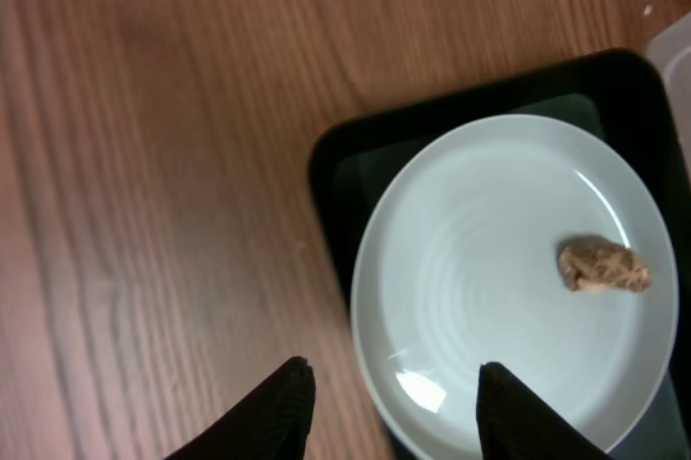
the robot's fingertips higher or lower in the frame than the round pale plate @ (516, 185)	Lower.
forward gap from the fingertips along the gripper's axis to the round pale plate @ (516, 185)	16cm.
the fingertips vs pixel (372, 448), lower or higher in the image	Higher.
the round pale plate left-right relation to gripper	Right.
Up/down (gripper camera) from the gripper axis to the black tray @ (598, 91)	Up.
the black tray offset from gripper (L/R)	Right by 12cm.
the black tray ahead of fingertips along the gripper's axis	18cm.
